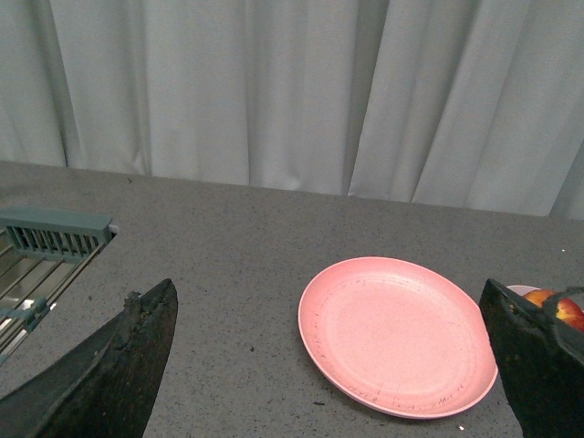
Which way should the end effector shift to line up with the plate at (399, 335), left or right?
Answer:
Right.
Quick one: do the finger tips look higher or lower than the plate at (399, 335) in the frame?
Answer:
Higher.
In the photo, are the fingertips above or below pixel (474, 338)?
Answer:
Above.
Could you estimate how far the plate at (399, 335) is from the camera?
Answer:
About 43.8 cm.
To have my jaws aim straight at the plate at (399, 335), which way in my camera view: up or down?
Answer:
Down.
